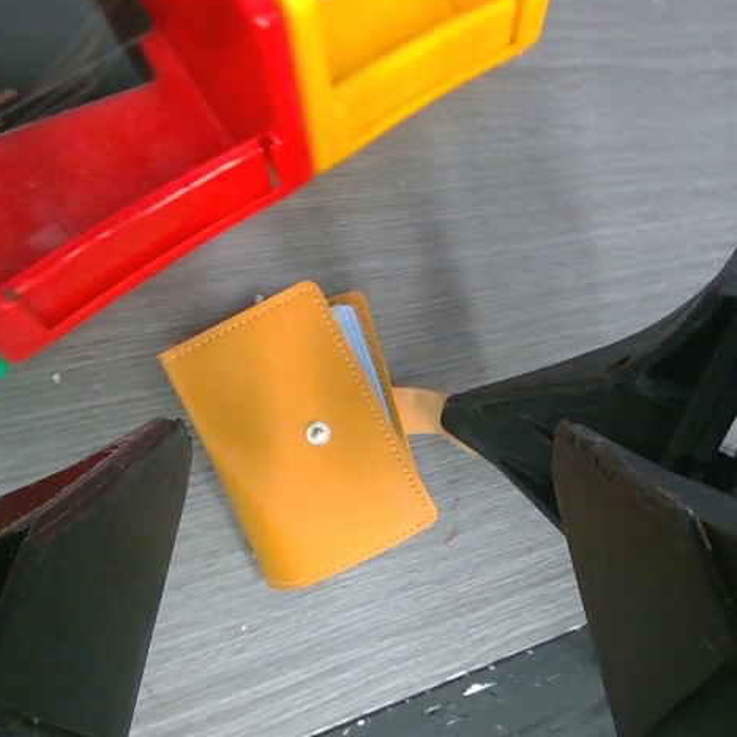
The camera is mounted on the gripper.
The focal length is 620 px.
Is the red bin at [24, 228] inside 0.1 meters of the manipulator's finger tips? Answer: No
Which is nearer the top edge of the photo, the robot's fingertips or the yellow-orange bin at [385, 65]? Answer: The yellow-orange bin at [385, 65]
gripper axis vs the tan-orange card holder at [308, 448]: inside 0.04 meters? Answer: No
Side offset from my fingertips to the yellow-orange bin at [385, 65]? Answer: Right: 0.005 meters
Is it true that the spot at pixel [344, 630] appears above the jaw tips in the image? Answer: No
